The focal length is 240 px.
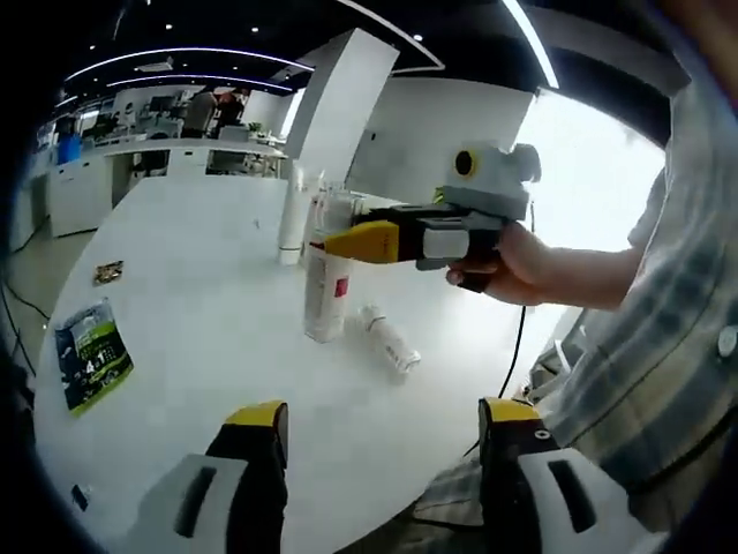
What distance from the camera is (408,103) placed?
2.65 metres

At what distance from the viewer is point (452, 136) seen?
2375 millimetres

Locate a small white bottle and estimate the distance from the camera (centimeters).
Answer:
(389, 339), 31.8 centimeters

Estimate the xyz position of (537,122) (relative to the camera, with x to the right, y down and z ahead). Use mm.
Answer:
(1661, -1774, 1679)

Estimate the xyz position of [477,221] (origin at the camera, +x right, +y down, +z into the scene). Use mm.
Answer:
(75, -54, 170)

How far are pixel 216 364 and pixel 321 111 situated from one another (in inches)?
109.11

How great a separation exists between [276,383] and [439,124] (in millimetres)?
3221

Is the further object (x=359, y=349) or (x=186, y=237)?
(x=186, y=237)

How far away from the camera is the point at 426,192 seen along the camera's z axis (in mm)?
2743

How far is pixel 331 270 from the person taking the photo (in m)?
0.17

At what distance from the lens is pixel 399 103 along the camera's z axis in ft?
9.02

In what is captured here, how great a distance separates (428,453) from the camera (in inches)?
8.42

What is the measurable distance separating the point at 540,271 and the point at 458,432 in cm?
20.3

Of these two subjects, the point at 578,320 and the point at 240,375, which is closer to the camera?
the point at 240,375

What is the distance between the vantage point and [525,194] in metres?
0.17

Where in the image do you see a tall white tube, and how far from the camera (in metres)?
[291, 218], 0.368 metres

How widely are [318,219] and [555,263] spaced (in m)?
0.21

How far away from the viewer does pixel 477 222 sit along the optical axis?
169 millimetres

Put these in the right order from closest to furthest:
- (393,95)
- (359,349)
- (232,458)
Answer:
(232,458) < (359,349) < (393,95)
